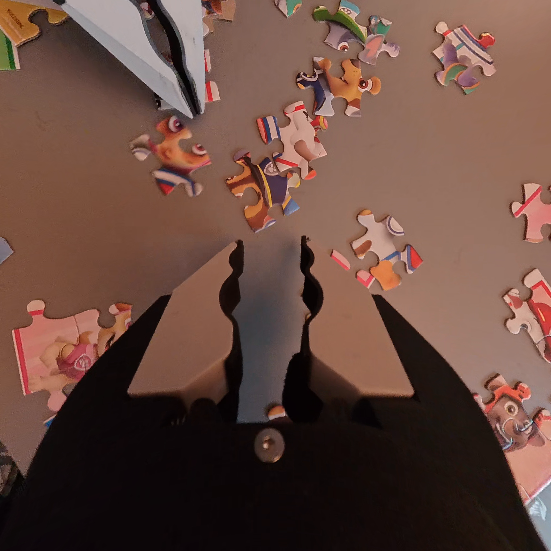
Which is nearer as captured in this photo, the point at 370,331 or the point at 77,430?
the point at 77,430

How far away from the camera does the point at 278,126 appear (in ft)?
0.538

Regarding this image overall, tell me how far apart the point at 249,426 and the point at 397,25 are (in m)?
0.251

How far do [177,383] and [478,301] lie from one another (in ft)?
0.643

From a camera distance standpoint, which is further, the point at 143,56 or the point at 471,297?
the point at 471,297

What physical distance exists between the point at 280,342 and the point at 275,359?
1.1 cm

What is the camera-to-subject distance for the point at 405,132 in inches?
6.80

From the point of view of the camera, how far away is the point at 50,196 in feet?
0.489

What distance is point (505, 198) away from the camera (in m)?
0.179

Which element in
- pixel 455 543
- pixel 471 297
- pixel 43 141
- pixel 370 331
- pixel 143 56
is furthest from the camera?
pixel 471 297

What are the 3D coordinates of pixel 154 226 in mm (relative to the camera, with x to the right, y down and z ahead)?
(-74, -30, 155)

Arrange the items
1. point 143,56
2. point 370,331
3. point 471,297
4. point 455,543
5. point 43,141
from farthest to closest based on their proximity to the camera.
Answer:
point 471,297 > point 43,141 > point 143,56 > point 370,331 > point 455,543

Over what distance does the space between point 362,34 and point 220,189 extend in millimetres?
143

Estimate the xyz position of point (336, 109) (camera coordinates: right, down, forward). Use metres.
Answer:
(0.041, -0.110, 0.168)

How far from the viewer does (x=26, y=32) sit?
14.6 centimetres

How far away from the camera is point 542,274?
0.181 m

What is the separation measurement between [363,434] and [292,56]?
209mm

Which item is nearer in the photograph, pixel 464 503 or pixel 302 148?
pixel 464 503

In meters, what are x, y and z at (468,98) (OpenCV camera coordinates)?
(0.134, -0.123, 0.177)

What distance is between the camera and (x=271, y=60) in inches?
6.45

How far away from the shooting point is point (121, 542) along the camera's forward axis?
3.9 cm

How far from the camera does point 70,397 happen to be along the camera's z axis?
0.200 ft

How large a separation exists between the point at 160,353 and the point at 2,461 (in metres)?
0.340
